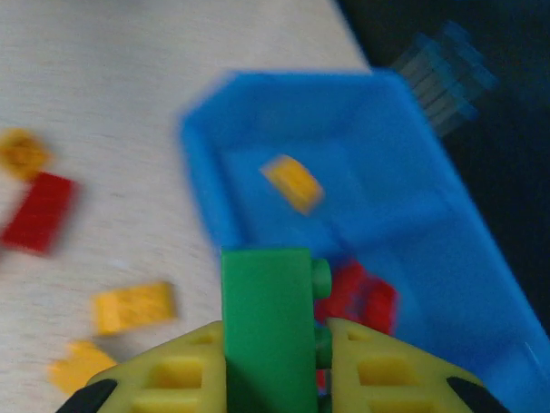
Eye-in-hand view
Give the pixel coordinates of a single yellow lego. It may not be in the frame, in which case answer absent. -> (292, 182)
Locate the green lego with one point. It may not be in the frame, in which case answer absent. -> (268, 335)
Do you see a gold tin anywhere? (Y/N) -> N
